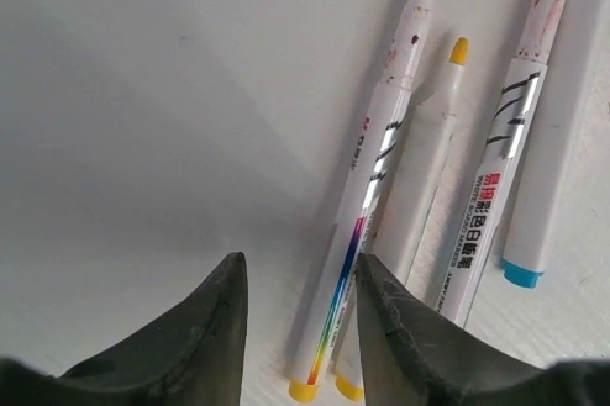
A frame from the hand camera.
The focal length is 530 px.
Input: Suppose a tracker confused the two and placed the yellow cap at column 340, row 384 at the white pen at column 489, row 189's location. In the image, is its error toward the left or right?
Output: right
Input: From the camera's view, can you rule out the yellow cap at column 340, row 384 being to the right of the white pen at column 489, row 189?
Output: yes
